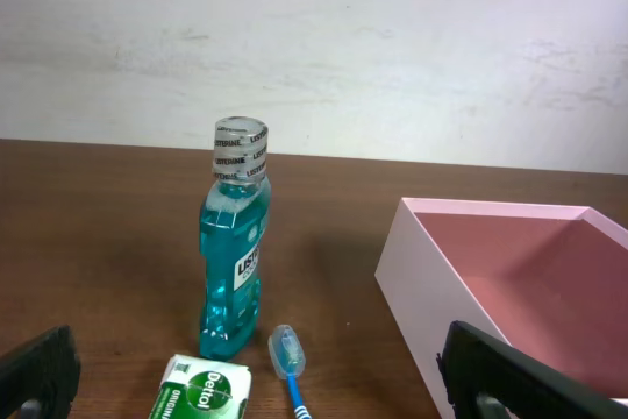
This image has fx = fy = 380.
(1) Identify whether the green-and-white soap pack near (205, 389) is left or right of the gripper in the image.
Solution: From what I can see, left.
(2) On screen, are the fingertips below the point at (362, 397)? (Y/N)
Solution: N.
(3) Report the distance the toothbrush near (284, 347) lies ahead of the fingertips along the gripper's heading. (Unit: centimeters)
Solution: The toothbrush near (284, 347): 13.3 centimeters.
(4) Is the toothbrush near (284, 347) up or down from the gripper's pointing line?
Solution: In gripper coordinates, pointing straight at the toothbrush near (284, 347) requires the gripper to move down.
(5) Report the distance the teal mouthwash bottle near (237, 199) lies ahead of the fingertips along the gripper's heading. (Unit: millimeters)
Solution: Looks like 134 millimeters.
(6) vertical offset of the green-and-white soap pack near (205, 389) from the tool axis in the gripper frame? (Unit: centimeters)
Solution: Move 12.6 centimeters down.
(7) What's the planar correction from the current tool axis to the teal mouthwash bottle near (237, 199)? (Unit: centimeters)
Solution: Move the gripper 1.5 centimeters to the left and 2.1 centimeters down.
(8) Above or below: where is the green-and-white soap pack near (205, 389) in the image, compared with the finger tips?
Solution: In the image, the green-and-white soap pack near (205, 389) is below the finger tips.
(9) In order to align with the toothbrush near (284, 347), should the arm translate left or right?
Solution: I'm going with right.
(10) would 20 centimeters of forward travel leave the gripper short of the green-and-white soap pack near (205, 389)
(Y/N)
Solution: N
